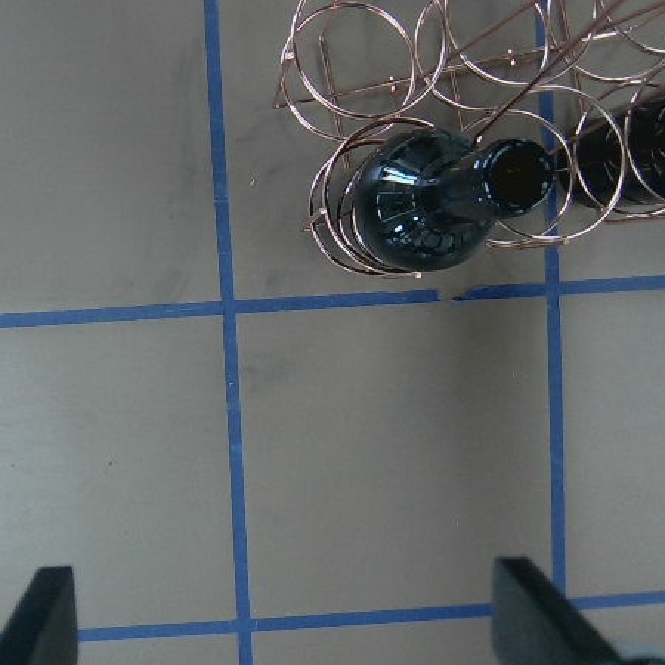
side shift to align with the basket @ <389, 59> (cm; use signs: + is right)	10.3
the basket @ <389, 59> depth along approach from the gripper tips (cm)	34.8
